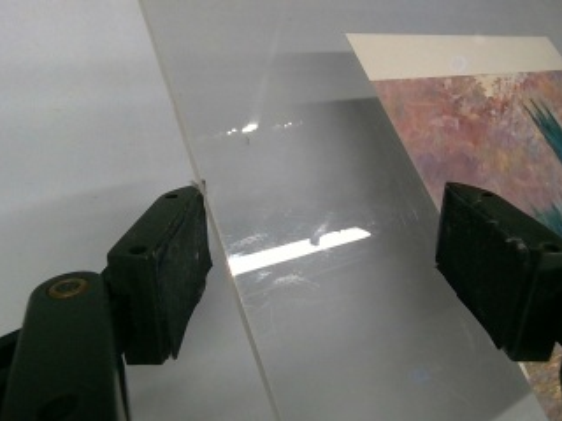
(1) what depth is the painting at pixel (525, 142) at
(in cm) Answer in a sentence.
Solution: From the viewpoint of this photo, the painting at pixel (525, 142) is 14.6 cm away.
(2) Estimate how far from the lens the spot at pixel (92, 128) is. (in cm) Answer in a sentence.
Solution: From the viewpoint of this photo, the spot at pixel (92, 128) is 12.5 cm away.
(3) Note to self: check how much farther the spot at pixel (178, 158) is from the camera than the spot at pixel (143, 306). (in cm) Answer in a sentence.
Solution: The spot at pixel (178, 158) is farther from the camera than the spot at pixel (143, 306) by 6.2 cm.
